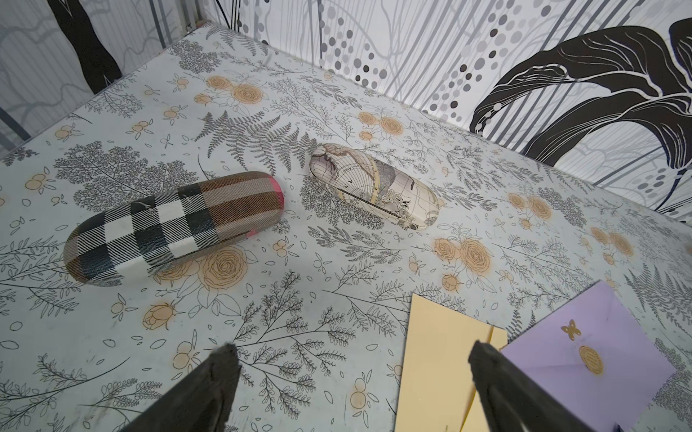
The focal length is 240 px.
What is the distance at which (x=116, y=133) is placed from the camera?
0.260 meters

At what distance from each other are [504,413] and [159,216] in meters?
0.238

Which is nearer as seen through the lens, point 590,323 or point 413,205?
point 413,205

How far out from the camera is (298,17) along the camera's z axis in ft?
1.314

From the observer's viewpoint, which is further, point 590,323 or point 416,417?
point 590,323

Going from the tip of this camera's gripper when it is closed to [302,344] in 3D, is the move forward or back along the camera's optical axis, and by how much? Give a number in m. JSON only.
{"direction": "forward", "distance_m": 0.111}

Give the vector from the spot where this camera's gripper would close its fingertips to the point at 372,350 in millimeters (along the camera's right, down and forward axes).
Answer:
(20, 61, 123)

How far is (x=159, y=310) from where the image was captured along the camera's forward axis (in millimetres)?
193

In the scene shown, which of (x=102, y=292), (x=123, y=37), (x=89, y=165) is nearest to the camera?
(x=102, y=292)

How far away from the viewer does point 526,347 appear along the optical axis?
0.256 m

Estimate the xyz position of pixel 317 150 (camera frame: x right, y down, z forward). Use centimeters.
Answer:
(-3.7, -7.2, 28.1)

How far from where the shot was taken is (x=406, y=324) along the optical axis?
23.7 centimetres

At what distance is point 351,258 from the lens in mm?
257

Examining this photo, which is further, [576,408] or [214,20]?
[214,20]

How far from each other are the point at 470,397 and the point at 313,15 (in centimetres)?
52.1

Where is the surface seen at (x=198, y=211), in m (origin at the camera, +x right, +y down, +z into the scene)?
(-0.125, -0.005, 0.201)

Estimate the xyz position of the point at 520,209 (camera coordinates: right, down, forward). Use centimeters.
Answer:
(25.6, -1.1, 36.6)

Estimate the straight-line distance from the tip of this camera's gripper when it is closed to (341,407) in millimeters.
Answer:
132

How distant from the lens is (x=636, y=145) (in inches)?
16.60

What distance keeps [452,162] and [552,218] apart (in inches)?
6.78

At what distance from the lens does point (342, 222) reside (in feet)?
0.907

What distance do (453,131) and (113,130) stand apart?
46.6cm

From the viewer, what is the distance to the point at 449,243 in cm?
30.0

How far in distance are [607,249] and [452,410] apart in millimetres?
363

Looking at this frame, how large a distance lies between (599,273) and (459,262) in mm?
226

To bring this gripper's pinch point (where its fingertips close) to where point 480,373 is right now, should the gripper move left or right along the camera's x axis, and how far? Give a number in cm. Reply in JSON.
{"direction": "right", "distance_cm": 4.7}

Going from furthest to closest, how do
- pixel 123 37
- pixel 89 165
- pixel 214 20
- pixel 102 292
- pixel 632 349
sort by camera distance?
1. pixel 214 20
2. pixel 123 37
3. pixel 632 349
4. pixel 89 165
5. pixel 102 292
